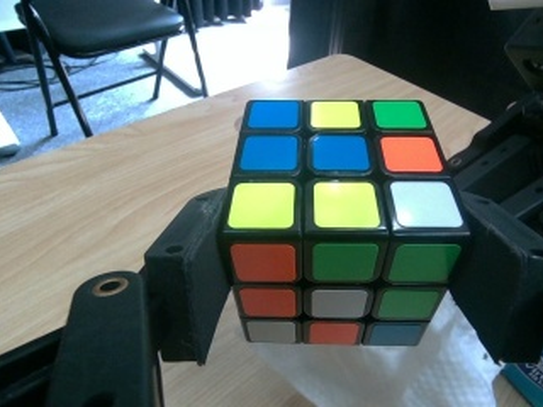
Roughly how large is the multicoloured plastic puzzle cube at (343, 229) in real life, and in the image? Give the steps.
Real size: about 6.9 cm
Opposite edges: (343, 100), (343, 343)
Size in pixels = 343 - 100 = 243 px
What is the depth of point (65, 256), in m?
0.270
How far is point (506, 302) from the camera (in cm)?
6.5
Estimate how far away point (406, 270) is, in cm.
8.1
